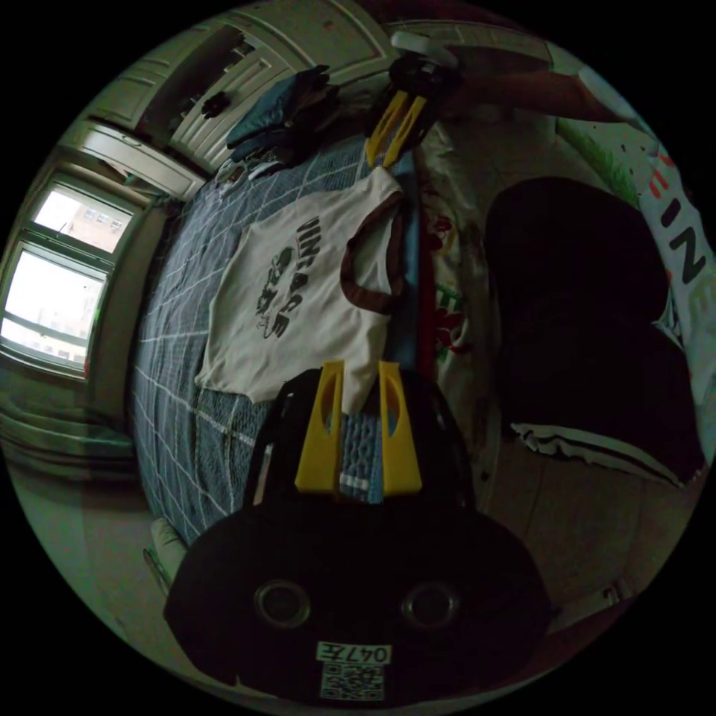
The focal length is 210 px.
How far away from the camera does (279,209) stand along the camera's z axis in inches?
17.73

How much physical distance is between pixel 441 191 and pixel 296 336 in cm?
33.6

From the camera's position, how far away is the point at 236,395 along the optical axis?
0.353 meters

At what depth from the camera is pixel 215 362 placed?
1.312 ft

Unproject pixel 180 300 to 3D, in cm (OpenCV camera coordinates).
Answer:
(-77.6, -26.1, 66.9)

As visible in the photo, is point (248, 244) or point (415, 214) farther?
point (248, 244)

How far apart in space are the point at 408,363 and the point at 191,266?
3.474 feet

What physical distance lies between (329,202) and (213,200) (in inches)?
45.73

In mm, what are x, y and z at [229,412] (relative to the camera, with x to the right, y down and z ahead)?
(-256, 97, 350)

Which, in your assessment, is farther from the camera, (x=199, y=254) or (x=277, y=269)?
(x=199, y=254)

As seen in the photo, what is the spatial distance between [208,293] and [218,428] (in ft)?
1.393

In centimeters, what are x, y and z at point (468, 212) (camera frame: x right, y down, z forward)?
(16.3, -22.8, 24.8)

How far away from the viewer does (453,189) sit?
0.847ft

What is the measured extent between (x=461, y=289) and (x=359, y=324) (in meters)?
0.130

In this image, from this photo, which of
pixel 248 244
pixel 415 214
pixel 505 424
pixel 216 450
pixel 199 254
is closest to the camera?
pixel 505 424

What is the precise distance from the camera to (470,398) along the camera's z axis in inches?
8.15

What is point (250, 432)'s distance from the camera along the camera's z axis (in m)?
0.313

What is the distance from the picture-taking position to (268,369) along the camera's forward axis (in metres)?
0.315

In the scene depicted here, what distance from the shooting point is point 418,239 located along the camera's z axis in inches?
9.61

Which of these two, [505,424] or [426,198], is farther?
[426,198]

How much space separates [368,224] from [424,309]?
16.7 cm

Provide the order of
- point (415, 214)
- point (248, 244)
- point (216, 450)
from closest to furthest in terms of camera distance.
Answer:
point (415, 214), point (216, 450), point (248, 244)

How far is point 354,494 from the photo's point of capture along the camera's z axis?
0.216 meters
